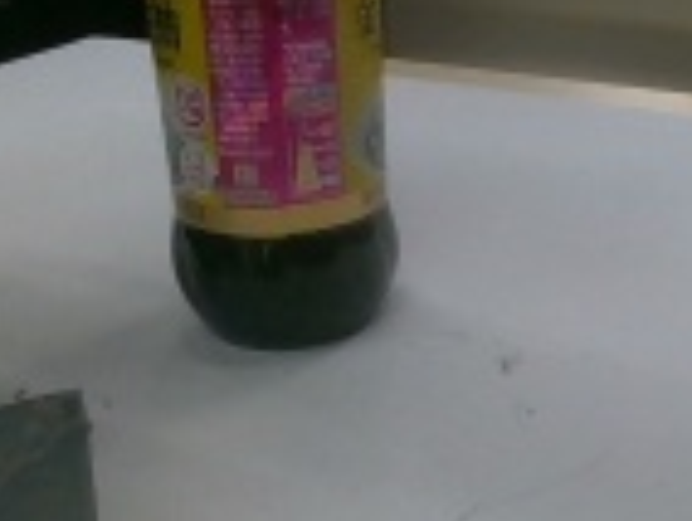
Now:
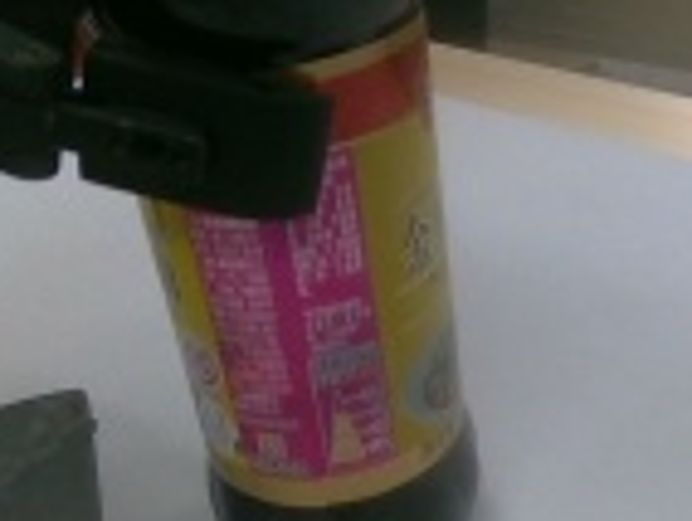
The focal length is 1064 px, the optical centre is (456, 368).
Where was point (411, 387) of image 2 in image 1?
[356, 133]
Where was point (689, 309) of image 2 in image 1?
[576, 179]
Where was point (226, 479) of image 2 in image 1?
[194, 226]
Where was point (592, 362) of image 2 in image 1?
[497, 210]
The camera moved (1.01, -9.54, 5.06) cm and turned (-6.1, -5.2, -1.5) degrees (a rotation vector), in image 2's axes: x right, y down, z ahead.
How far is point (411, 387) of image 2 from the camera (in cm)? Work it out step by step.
In image 1: (356, 133)
Lens distortion: small
Corrected for the turn = (356, 133) rotated by (6.1, 5.2, 1.5) degrees = (459, 11)
Disparity in y = 11 - 387 = -376 px
Pixels from centre = 11 - 368 = -357 px
Depth = (focal length × move down - pixels from centre × move ahead) / disparity = (1064 × (-9.54) - (-357) × 5.06) / (-376) = (-10150.56 - (-1806.42)) / (-376) = -8344.14 / (-376) = 22.2 cm
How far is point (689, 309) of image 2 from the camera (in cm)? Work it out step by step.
In image 1: (576, 179)
Lens distortion: small
Corrected for the turn = (576, 179) rotated by (6.1, 5.2, 1.5) degrees = (686, 60)
Disparity in y = 60 - 309 = -249 px
Pixels from centre = 60 - 368 = -308 px
Depth = (focal length × move down - pixels from centre × move ahead) / disparity = (1064 × (-9.54) - (-308) × 5.06) / (-249) = (-10150.56 - (-1558.48)) / (-249) = -8592.08 / (-249) = 34.5 cm
